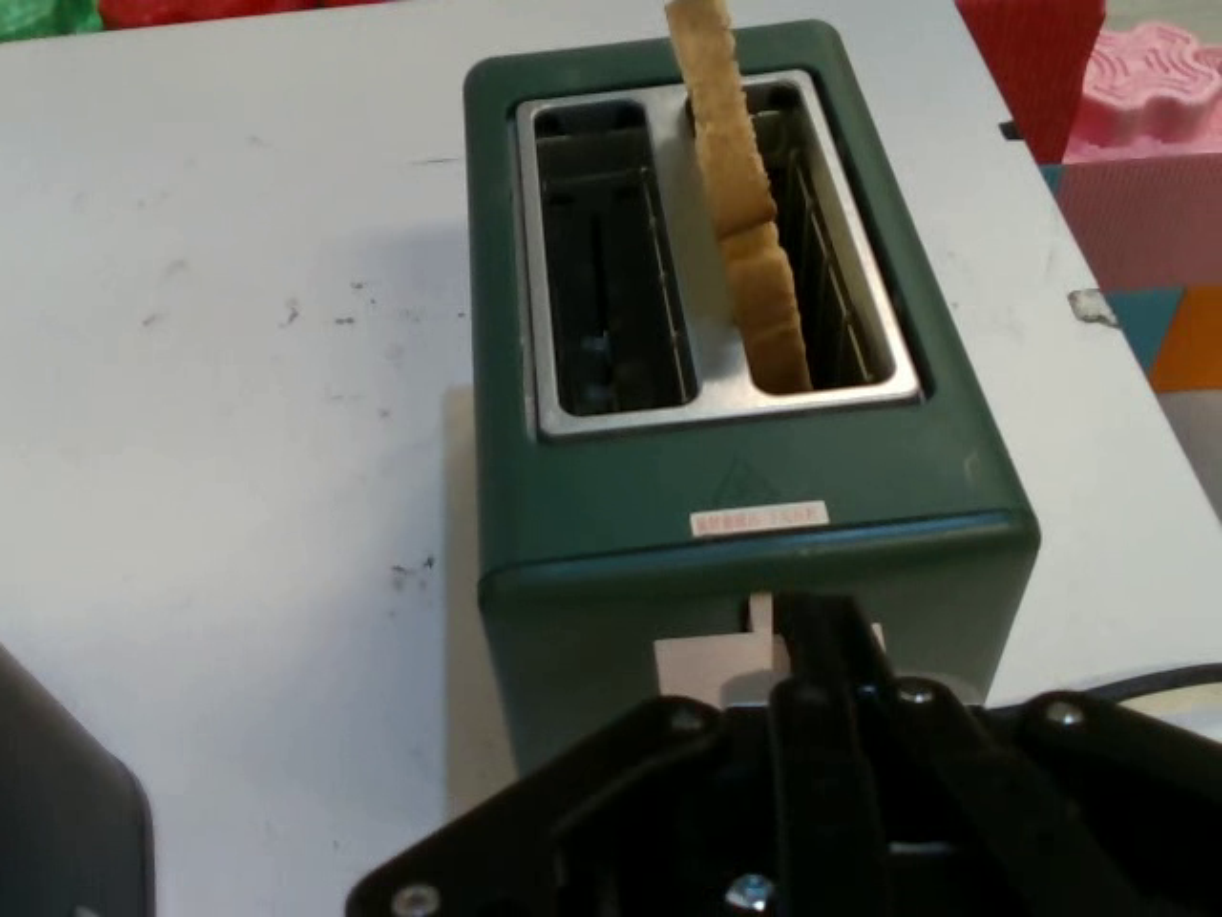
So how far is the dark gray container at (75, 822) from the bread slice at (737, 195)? 26 cm
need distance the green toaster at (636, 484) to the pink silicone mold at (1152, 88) 88 cm
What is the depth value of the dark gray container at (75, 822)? 34 cm
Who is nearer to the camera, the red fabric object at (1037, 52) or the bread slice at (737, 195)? The bread slice
